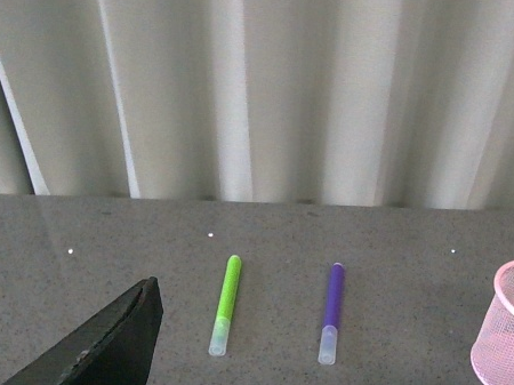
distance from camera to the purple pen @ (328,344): 43.6 cm
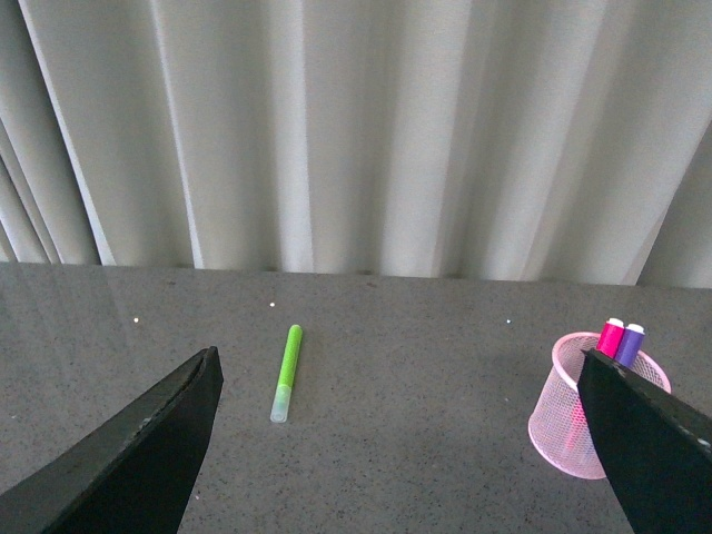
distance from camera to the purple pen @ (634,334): 34.4 cm
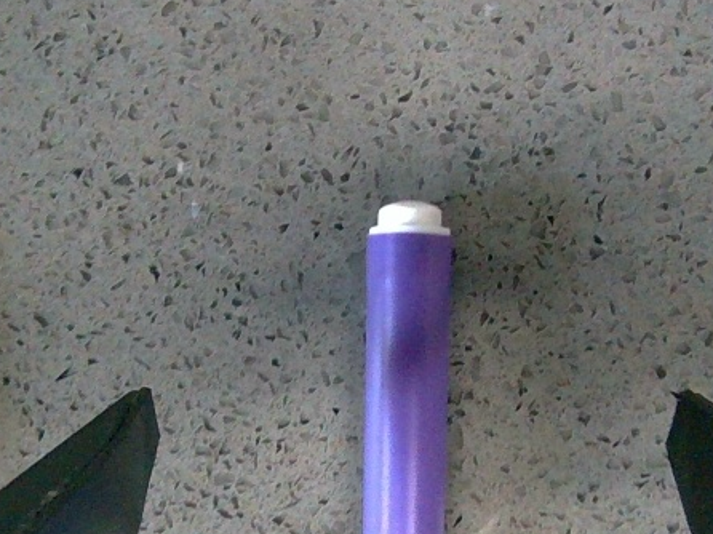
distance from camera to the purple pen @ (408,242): 11.7 cm
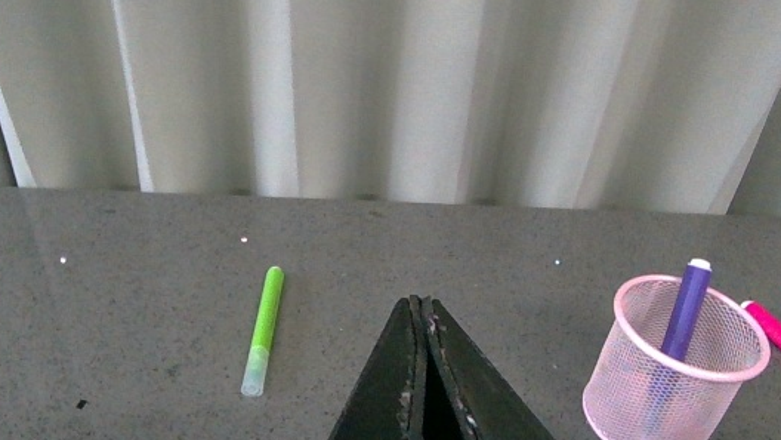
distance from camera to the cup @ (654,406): 36.1 cm
